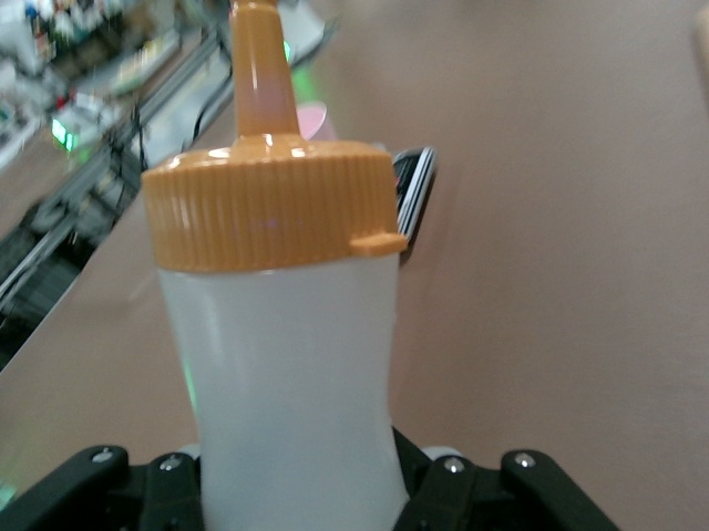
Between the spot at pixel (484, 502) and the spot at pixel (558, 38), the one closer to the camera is the spot at pixel (484, 502).
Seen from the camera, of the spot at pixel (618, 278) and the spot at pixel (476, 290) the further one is the spot at pixel (476, 290).
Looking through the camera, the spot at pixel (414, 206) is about 412 millimetres away.
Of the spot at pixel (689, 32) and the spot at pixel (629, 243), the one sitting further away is the spot at pixel (689, 32).
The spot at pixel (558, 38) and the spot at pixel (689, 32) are 138 millimetres apart.
